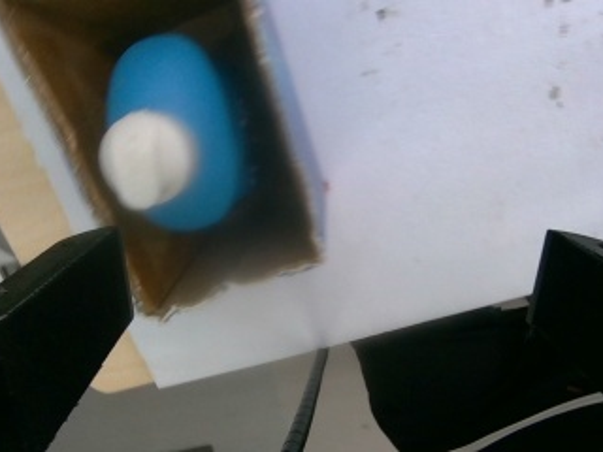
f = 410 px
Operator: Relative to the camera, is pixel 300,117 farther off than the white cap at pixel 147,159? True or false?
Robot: True.
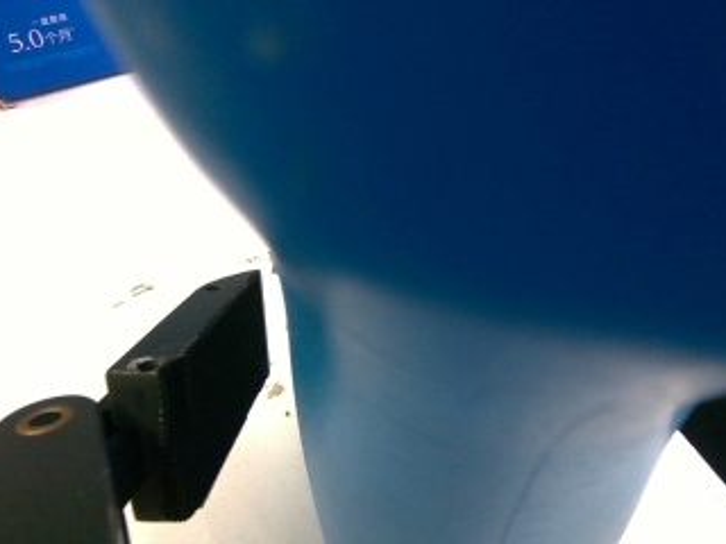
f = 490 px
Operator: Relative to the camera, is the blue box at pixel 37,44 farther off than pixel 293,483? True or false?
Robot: True.
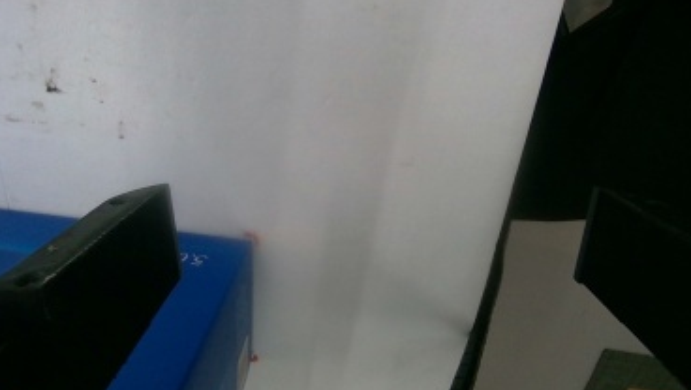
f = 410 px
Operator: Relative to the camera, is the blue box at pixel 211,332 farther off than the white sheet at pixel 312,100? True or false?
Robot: False.
